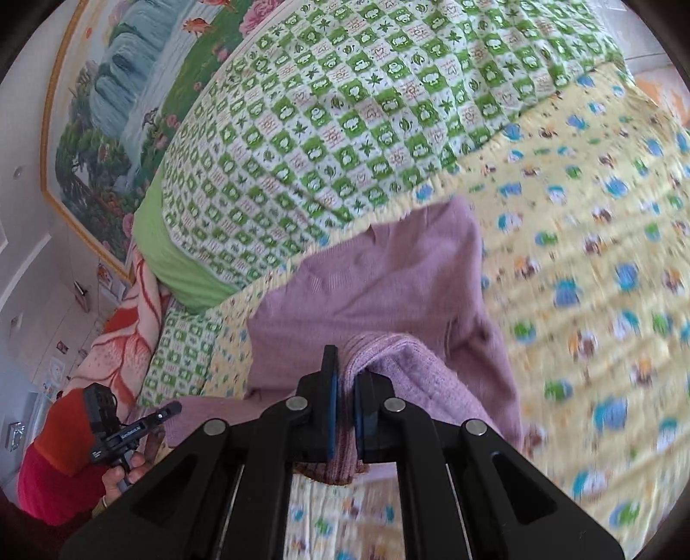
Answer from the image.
Estimate how far from the lens pixel (445, 308) is. (in meters) Just the number.

0.288

Distance of pixel (374, 119) from the lens? (in meters) Just the number.

0.372

Locate the sweater and estimate the distance from the camera (meters).

(367, 293), 0.391 metres

